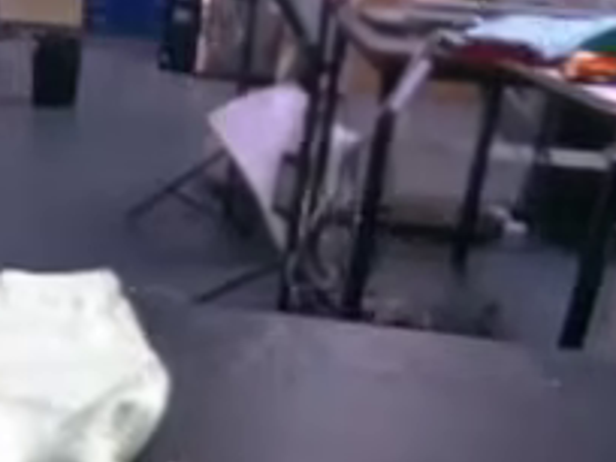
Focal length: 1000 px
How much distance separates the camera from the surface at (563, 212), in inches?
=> 156.4 inches, roughly.
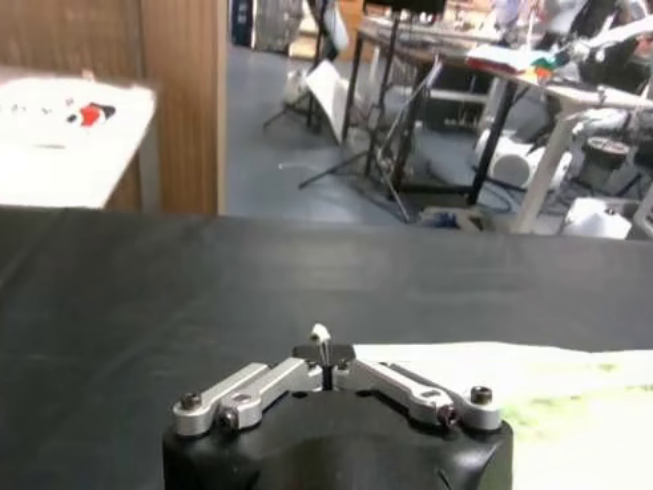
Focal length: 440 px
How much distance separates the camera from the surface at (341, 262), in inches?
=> 17.1 inches, roughly.
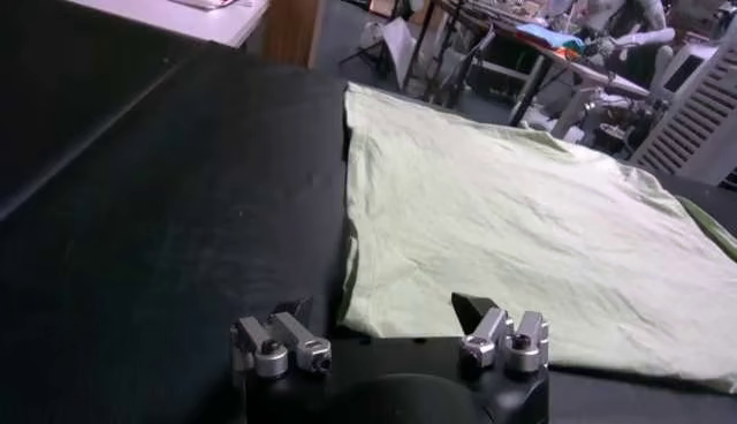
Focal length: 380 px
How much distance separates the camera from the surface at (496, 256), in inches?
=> 13.4 inches, roughly.
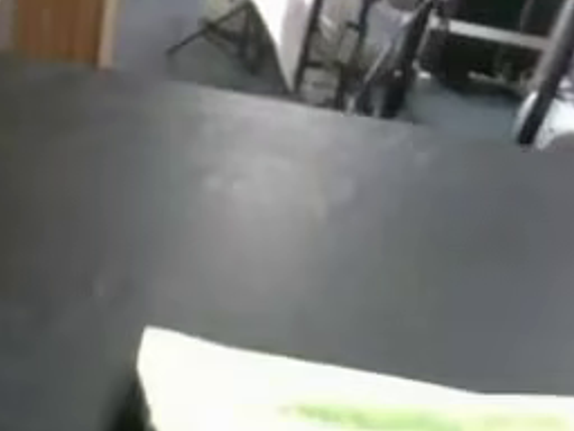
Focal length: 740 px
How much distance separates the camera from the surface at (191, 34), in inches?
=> 139.3 inches, roughly.
